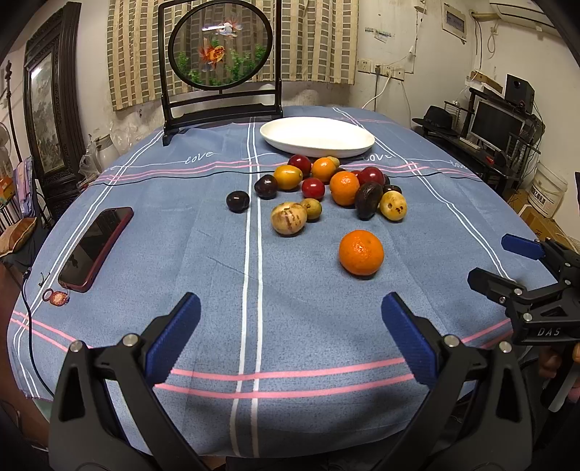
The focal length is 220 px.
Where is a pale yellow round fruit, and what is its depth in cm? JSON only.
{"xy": [289, 218], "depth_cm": 23.1}
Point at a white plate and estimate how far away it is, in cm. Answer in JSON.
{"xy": [311, 136], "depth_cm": 50.8}
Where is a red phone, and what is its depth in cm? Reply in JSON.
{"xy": [103, 226], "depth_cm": 24.7}
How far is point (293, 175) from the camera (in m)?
0.309
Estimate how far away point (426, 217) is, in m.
0.277
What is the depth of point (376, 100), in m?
1.167
